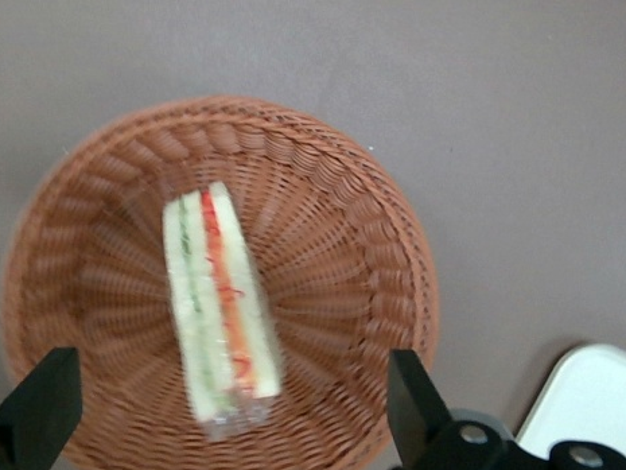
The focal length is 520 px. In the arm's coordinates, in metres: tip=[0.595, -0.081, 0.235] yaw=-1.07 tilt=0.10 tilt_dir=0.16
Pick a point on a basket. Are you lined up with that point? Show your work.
Basket: pixel (331, 229)
Where the gripper would land: (247, 255)
Offset right in the image ≈ 0.061 m
Offset up in the image ≈ 0.008 m
Image right, in the arm's axes = (cos(yaw), sin(yaw)) = (cos(-1.07), sin(-1.07)) = (0.480, -0.877)
Image up, in the arm's axes = (-sin(yaw), cos(yaw)) = (0.877, 0.480)
Move = offset right × image right + offset up × image up = 0.061 × (0.480, -0.877) + 0.008 × (0.877, 0.480) = (0.036, -0.050) m
New position = tip + move = (0.595, -0.081) + (0.036, -0.050) = (0.631, -0.131) m
Distance to move = √(0.036² + (-0.050)²) = 0.062 m
Lined up (within 0.02 m)? 0.062 ≥ 0.02, so no
